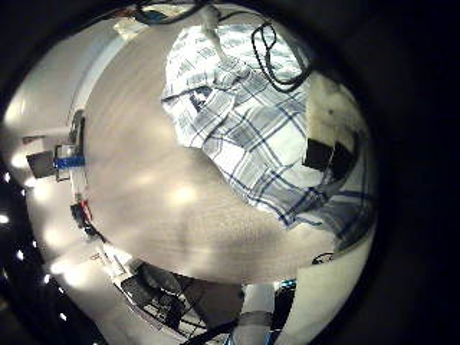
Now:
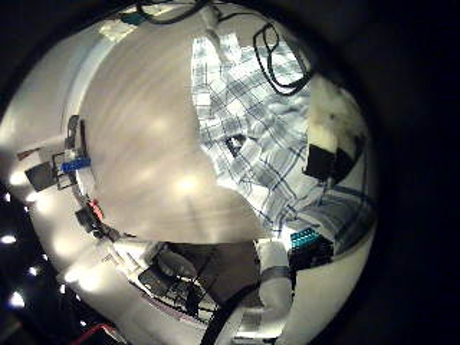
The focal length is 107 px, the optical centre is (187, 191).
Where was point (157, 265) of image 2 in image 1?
[141, 275]
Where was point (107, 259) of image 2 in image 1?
[95, 258]
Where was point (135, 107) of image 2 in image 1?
[127, 110]
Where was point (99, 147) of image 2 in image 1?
[94, 148]
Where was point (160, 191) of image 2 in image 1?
[139, 209]
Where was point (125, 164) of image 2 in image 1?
[112, 171]
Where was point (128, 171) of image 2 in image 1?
[113, 179]
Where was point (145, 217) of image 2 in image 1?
[126, 231]
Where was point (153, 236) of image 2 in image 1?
[133, 251]
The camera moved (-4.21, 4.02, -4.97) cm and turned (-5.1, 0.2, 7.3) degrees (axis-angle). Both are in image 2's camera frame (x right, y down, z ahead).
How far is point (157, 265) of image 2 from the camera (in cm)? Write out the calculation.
Same point in image 1: (141, 275)
Lens distortion: too large to triangulate
Depth by eye ~ 116.9 cm
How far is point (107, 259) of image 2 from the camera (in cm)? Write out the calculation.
Same point in image 1: (95, 258)
Lens distortion: too large to triangulate
Depth by eye ~ 282.4 cm
